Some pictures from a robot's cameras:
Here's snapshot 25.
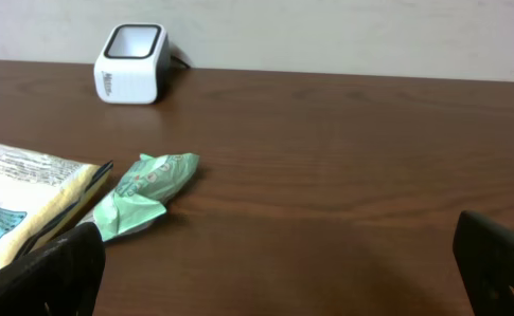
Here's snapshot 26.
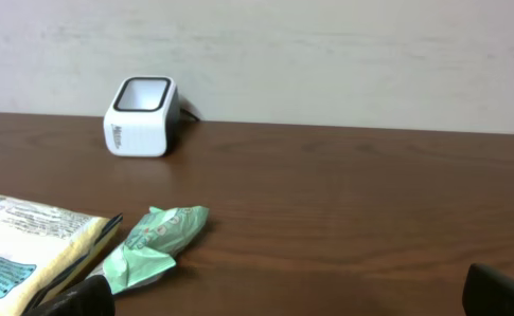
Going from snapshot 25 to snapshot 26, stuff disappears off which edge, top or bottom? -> bottom
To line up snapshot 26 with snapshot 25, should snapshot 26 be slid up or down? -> up
